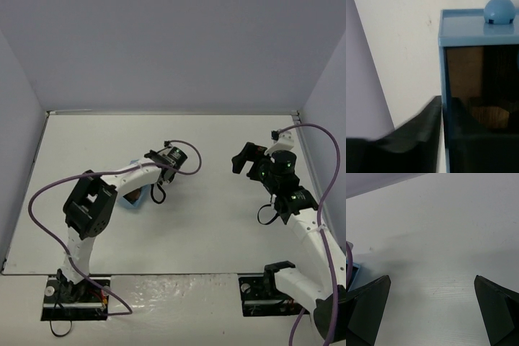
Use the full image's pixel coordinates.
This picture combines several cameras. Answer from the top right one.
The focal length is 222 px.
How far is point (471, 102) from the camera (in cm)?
16.2
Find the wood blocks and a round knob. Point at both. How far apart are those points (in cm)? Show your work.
Wood blocks: at (466, 69), depth ≈ 15.5 cm
Round knob: at (499, 10), depth ≈ 12.8 cm
Offset across the image ≈ 3.8 cm
Depth offset = 15.5 - 12.8 = 2.7 cm
Straight-line distance = sqrt(offset across the image^2 + depth offset^2) = sqrt(3.8^2 + 2.7^2) = 4.7 cm
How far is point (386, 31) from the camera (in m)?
0.41
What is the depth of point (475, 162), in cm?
3.4
